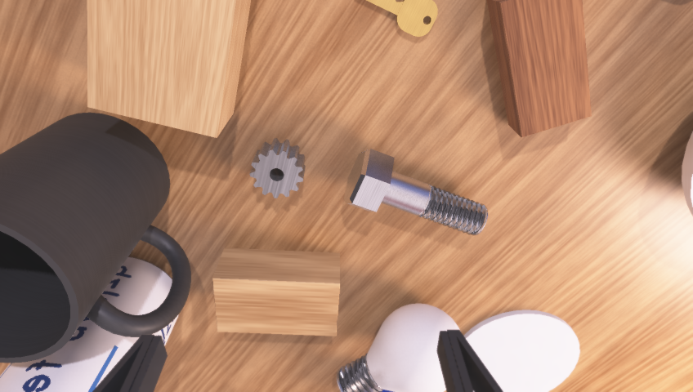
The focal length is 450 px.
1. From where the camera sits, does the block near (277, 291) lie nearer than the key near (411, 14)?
No
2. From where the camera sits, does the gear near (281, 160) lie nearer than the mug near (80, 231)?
No
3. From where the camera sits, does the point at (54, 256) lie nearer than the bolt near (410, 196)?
Yes
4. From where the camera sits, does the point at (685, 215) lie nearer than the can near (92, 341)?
No
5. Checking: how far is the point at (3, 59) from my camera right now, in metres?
About 0.230 metres
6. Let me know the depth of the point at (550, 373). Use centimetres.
About 34.2 centimetres
